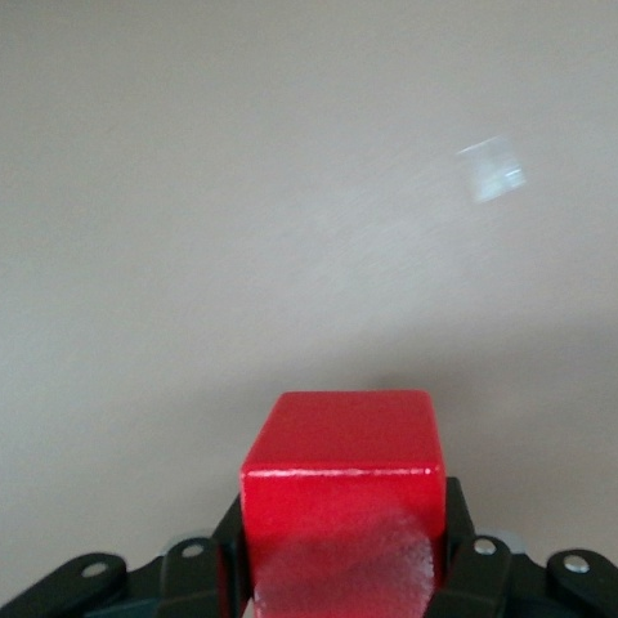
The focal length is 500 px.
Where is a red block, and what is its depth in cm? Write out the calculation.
Location: (343, 470)
Endpoints: (242, 504), (444, 504)
Size in the image = 444 - 242 = 202 px
True size ~ 5.1 cm
Depth = focal length * true size / size in the image = 500 * 5.1 / 202 = 12.6 cm
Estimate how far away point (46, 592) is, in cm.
9.8
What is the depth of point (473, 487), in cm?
26.1
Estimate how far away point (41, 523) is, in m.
0.265
